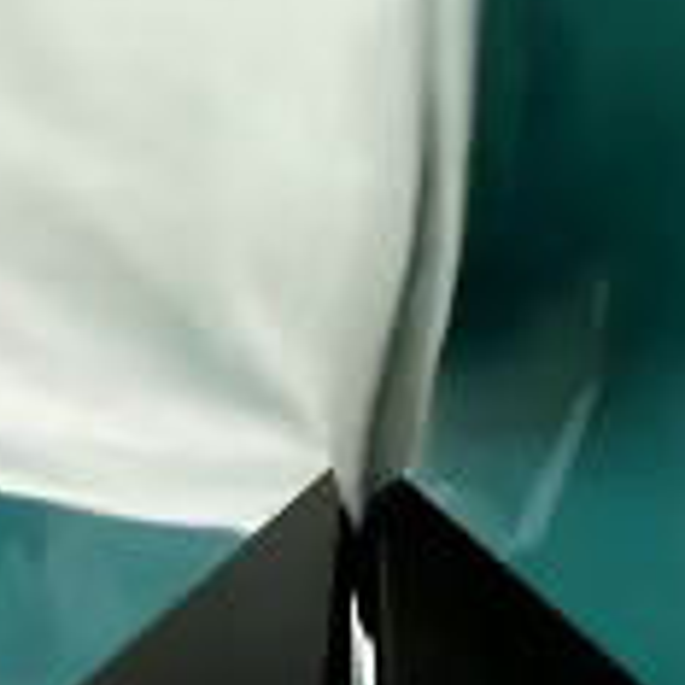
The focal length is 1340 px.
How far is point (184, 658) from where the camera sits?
114 mm

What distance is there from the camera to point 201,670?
0.112 m

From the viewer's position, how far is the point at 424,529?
0.144m

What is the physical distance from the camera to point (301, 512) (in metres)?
0.150

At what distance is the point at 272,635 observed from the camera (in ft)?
0.390

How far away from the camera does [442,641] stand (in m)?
0.117
